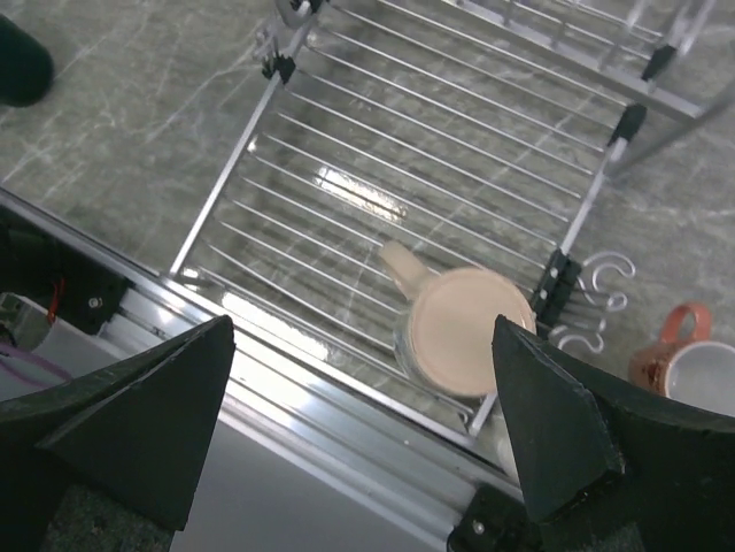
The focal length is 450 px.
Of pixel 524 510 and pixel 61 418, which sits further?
pixel 524 510

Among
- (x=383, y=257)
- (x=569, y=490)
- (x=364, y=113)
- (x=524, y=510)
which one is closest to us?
(x=569, y=490)

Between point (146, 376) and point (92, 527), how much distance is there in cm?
2.8

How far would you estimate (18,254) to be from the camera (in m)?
0.42

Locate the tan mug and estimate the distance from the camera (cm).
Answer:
(465,328), 26.2 cm

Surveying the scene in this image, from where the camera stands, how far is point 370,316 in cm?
45.2

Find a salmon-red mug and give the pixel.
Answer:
(689,357)

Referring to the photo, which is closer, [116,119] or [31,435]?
[31,435]

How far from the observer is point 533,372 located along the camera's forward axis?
0.11 metres

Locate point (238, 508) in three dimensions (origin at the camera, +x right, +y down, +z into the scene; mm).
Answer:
(-137, 233, 445)

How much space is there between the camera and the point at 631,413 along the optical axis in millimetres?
73

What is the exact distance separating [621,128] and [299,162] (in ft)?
0.99

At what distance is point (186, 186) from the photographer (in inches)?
18.97

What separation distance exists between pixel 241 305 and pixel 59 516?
0.41 meters

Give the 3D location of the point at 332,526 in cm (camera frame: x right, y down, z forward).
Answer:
(-4.3, 24.5, 43.5)

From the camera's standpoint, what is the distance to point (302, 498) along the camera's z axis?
44.0cm

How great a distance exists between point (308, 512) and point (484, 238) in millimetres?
319

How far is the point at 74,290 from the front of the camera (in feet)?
1.55

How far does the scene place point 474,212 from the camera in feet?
1.48
